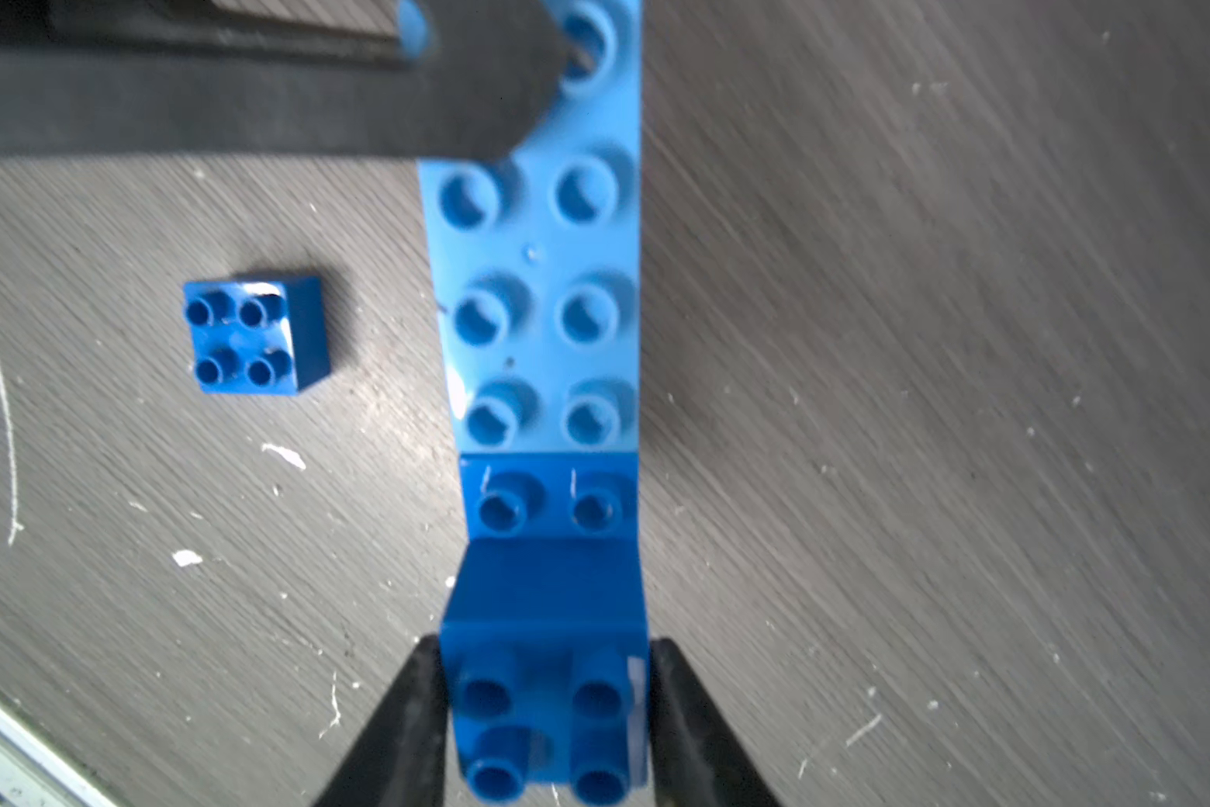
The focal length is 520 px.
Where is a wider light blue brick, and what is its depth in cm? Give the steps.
Pixel: (531, 223)
Endpoints: (425, 212), (639, 214)
Size in pixels = sqrt((639 - 425)^2 + (214 - 212)^2) = 214 px
Physical size: about 3.0 cm
Depth = focal length * physical size / size in pixels = 520 * 3.0 / 214 = 7.3 cm
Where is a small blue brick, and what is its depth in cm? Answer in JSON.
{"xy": [257, 327], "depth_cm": 14.6}
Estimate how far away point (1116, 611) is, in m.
0.168
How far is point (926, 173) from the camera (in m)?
0.143
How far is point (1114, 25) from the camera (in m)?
0.132
